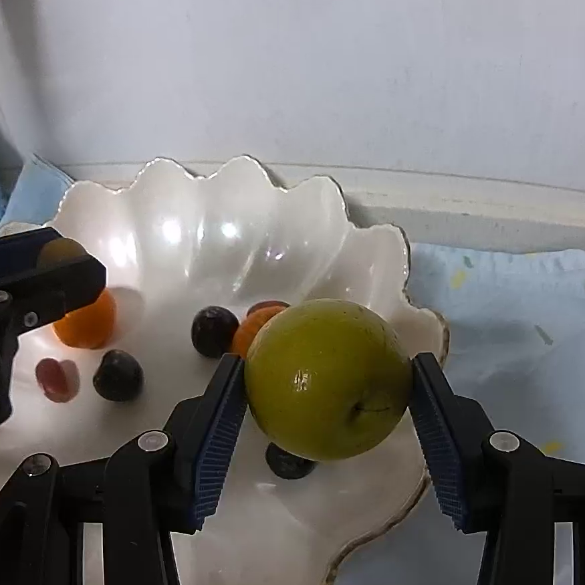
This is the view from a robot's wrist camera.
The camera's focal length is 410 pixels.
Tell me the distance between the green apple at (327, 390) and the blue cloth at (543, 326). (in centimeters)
18.5
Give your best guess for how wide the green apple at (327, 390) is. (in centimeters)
4.5
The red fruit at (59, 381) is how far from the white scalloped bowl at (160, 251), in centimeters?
11.4
